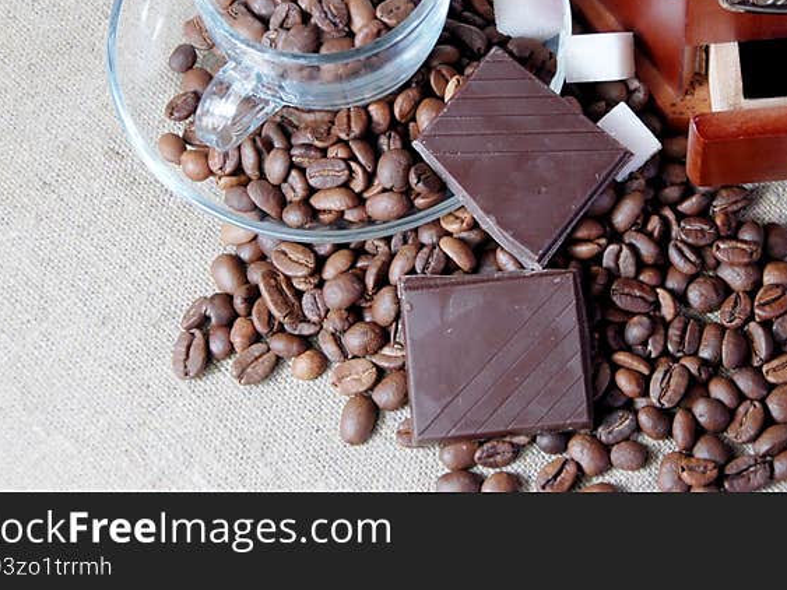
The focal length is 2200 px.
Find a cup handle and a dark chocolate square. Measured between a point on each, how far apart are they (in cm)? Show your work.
Cup handle: pixel (231, 109), depth ≈ 69.7 cm
Dark chocolate square: pixel (520, 158), depth ≈ 69.1 cm
Offset across the image ≈ 9.3 cm
Depth offset = 69.7 - 69.1 = 0.6 cm
Straight-line distance = √(offset across the image² + depth offset²) = √(9.3² + 0.6²) = 9.3 cm
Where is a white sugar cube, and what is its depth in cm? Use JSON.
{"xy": [629, 137], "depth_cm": 71.5}
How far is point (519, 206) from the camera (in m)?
0.69
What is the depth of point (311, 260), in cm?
71.0
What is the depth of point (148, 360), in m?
0.72
